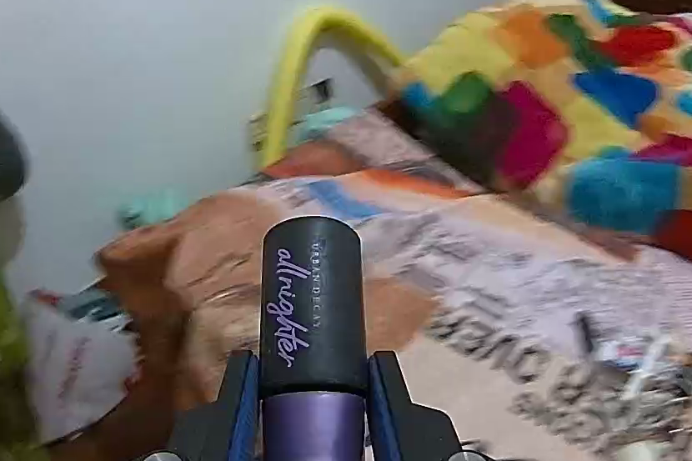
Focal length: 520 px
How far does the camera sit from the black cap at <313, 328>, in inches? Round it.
About 4 inches
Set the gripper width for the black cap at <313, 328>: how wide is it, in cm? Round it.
About 2 centimetres
